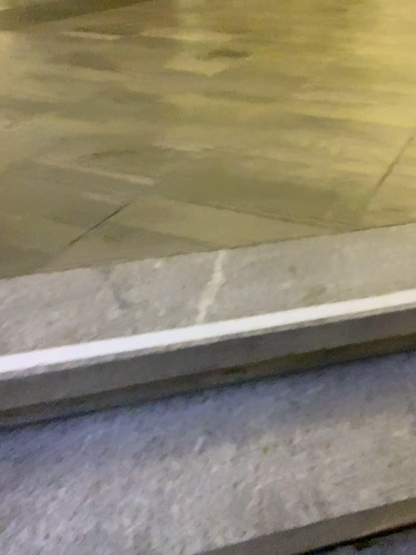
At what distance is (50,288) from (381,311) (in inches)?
27.6

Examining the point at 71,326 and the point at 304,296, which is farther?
the point at 304,296

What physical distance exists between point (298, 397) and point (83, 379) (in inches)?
17.1

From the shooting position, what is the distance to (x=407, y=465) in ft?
3.67

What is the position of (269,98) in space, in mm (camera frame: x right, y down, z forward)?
(266, -774, 2756)

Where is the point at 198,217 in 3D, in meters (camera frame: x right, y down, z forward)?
(-0.03, -0.16, 1.69)

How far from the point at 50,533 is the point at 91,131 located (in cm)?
162

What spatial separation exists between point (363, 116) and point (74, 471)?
6.30 feet

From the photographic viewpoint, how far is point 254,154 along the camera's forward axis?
2110 mm

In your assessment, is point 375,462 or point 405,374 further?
point 405,374

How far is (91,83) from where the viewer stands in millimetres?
2958

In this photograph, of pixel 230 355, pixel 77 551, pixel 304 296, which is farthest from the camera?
pixel 304 296

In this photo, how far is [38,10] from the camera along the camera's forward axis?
504 centimetres

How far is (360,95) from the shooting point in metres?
2.82

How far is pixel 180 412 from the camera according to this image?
1.25m

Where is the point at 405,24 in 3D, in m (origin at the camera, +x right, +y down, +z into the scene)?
(1.43, -1.83, 4.58)

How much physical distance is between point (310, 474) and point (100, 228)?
0.84 m

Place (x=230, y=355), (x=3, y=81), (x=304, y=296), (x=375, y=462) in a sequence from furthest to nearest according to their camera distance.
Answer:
(x=3, y=81), (x=304, y=296), (x=230, y=355), (x=375, y=462)

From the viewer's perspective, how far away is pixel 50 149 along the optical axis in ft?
7.07

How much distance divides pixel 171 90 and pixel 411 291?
1.87m

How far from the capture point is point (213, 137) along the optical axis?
2.27m

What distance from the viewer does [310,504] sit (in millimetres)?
1053

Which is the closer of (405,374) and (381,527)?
(381,527)
